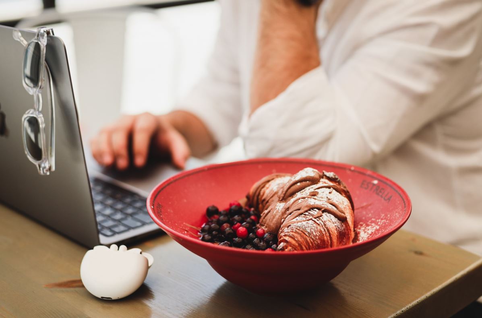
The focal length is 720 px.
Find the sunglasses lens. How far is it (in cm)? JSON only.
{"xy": [32, 64], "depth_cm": 69.3}
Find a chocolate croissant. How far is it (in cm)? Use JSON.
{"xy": [305, 209], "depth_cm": 64.0}
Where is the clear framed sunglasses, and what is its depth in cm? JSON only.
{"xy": [35, 114], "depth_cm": 72.0}
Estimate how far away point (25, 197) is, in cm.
83.4
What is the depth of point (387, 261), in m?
0.74
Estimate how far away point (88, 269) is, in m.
0.67
